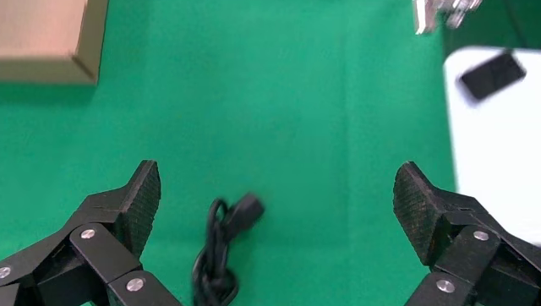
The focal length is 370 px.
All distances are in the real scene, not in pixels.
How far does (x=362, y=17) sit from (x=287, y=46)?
0.086 meters

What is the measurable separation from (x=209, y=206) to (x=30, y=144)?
176 millimetres

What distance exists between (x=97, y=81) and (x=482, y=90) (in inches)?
14.64

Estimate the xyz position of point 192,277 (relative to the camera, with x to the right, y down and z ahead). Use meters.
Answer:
(-0.064, 0.101, 0.295)

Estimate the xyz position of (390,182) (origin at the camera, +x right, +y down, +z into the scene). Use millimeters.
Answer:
(112, 27, 349)

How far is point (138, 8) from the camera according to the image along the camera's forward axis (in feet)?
1.205

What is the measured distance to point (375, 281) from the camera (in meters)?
0.328

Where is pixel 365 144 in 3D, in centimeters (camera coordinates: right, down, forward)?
(9.0, -0.8, 35.5)

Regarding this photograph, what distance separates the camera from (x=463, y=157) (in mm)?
355

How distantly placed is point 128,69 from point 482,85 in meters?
0.345

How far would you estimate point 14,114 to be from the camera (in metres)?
0.332

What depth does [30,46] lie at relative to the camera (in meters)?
0.349

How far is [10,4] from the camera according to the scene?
1.167 feet

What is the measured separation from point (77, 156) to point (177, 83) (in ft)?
0.378

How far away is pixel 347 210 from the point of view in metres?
0.340

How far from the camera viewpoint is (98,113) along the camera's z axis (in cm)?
33.9

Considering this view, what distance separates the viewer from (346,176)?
1.137 feet

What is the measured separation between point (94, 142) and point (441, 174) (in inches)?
12.87
